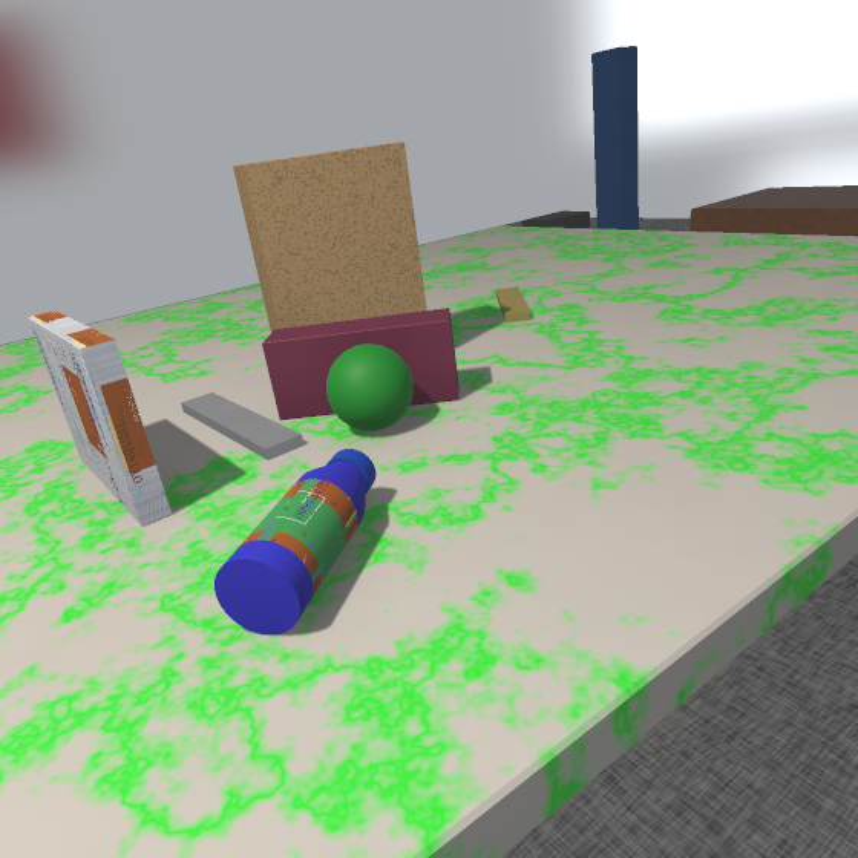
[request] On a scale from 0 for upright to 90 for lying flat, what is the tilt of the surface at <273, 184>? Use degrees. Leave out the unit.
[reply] 0
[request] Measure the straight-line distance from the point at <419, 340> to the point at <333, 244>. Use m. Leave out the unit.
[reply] 0.13
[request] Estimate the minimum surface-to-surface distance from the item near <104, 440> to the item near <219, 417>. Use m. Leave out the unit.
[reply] 0.08
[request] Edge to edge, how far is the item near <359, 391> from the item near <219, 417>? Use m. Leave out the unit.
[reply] 0.03
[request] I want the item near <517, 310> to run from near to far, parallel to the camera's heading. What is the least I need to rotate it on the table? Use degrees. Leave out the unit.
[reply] 4
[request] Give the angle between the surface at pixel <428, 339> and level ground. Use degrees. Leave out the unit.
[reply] 90
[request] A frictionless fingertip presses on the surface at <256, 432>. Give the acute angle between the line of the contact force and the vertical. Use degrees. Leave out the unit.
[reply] 1
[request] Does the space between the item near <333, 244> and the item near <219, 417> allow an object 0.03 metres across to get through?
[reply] Yep.
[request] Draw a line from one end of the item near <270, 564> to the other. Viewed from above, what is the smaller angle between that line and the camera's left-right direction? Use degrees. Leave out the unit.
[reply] 75
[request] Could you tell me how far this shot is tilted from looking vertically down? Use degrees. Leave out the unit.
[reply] 67
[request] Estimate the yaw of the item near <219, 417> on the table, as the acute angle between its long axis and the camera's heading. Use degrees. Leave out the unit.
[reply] 37
